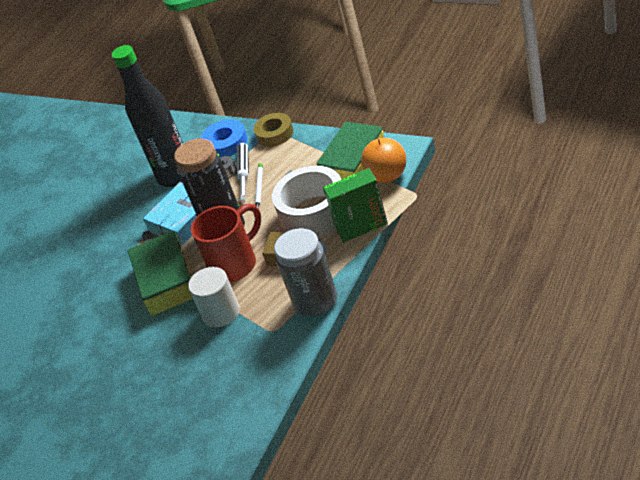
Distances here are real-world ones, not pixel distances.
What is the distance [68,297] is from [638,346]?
1106mm

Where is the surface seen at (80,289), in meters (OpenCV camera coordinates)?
(-0.340, 0.070, 1.527)

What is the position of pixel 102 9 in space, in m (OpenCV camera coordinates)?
(-0.703, -0.746, 3.483)

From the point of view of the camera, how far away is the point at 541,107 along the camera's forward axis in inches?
100.29

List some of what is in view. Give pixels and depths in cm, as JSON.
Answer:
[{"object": "sponge", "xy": [349, 148], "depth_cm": 157.0}]

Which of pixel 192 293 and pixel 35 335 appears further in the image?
pixel 35 335

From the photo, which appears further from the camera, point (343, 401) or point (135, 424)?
point (343, 401)

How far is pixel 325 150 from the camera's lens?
62.19 inches

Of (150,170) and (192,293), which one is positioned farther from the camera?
(150,170)

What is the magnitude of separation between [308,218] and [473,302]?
852mm

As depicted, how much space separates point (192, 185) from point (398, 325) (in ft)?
2.916

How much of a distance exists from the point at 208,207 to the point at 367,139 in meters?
0.265

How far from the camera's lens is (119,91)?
3113mm

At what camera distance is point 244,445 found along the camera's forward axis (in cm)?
126.4

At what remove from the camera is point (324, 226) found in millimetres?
1475

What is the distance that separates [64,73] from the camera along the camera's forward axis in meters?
3.256

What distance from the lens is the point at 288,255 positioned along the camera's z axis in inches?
51.84

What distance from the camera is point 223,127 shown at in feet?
5.545
